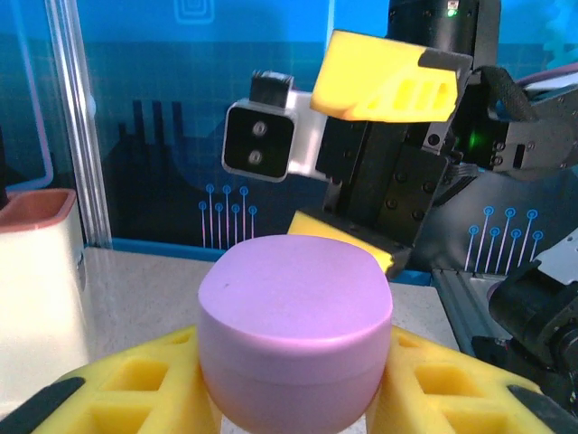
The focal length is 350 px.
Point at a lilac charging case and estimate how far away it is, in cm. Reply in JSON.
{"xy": [293, 329], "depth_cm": 5.6}
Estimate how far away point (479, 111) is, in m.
0.247
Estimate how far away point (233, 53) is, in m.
0.637
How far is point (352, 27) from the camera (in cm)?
58.7
